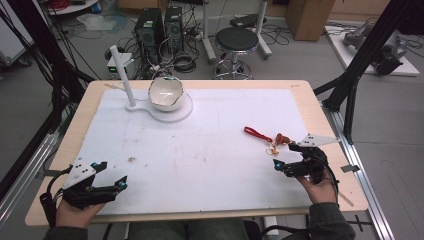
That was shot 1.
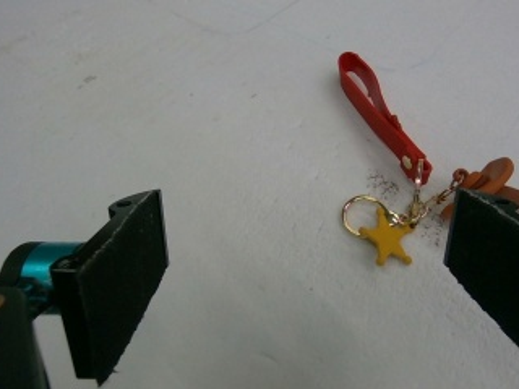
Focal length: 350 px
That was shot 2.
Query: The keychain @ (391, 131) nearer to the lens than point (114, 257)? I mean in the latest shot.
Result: nope
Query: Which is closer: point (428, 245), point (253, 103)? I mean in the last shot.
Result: point (428, 245)
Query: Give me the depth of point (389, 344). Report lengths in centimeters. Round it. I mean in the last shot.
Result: 15
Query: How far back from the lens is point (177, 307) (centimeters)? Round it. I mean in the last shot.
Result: 17
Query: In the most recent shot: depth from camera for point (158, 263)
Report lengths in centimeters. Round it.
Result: 9
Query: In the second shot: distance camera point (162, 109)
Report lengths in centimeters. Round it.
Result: 24
